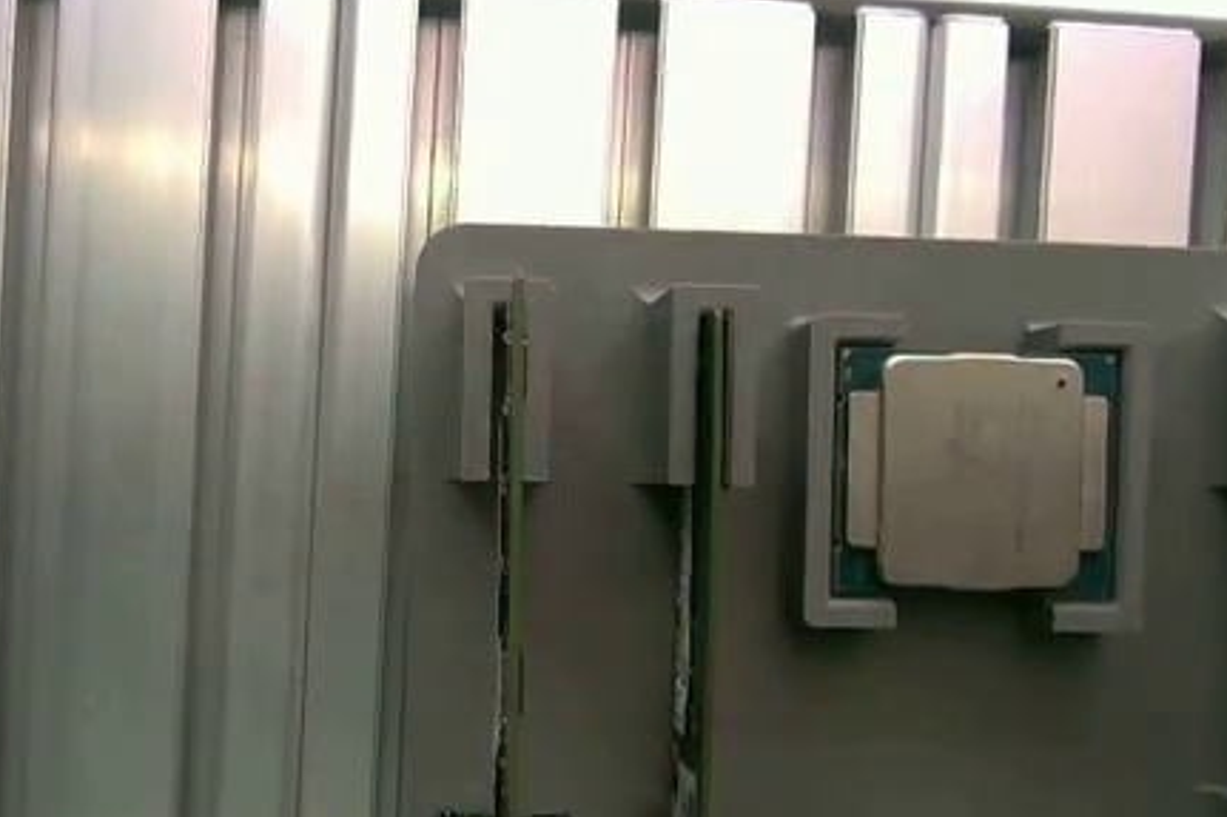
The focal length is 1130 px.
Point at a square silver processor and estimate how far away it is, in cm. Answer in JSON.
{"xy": [980, 454], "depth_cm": 20.5}
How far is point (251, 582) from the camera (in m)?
0.23
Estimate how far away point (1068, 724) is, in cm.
22.0
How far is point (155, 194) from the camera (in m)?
0.22
